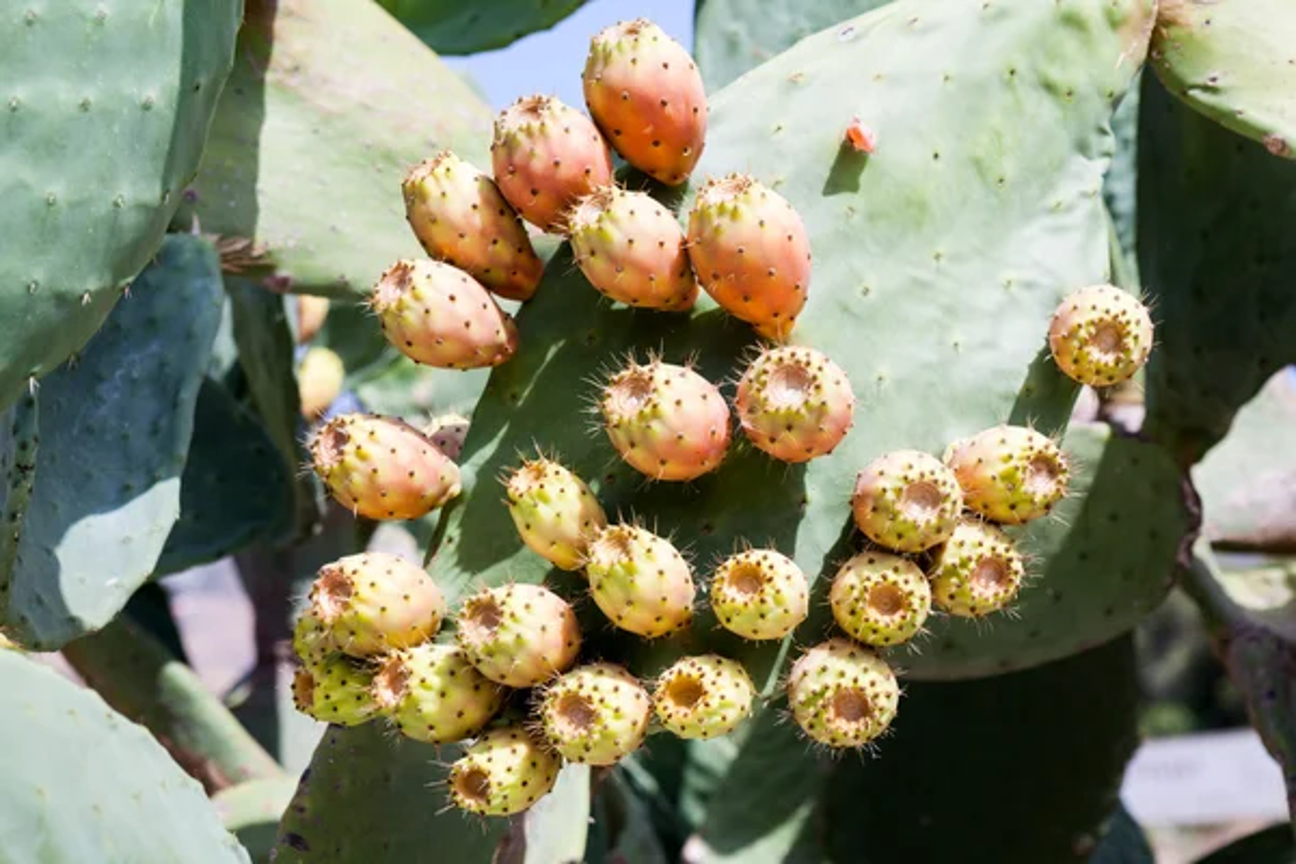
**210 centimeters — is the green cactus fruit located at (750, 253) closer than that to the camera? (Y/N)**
Y

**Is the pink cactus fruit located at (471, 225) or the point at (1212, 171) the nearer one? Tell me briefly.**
The closer one is the pink cactus fruit located at (471, 225).

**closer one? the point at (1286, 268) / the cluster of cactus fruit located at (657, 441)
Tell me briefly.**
The closer one is the cluster of cactus fruit located at (657, 441).

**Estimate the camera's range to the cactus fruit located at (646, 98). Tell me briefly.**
I'd estimate 109.9 centimeters.

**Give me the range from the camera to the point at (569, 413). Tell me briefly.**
The point at (569, 413) sits about 111.8 centimeters away.

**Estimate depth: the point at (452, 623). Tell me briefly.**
Maybe 107.3 centimeters.

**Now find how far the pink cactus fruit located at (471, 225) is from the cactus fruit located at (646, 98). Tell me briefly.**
~8.9 centimeters

